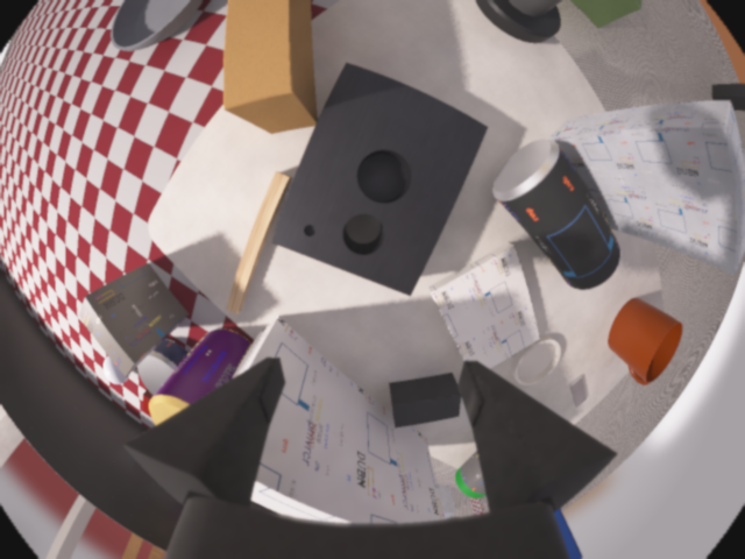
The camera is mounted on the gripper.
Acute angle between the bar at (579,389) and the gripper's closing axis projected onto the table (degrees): 51
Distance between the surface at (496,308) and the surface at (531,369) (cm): 12
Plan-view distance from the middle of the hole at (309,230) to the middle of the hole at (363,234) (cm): 4
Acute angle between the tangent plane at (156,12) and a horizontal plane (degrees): 0
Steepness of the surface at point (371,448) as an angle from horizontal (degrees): 90
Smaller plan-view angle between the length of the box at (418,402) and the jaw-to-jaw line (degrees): 8
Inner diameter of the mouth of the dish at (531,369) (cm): 6
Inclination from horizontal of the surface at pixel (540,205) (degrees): 40
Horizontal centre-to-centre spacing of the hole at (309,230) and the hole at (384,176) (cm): 6
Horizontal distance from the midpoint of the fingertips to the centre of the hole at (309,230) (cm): 6
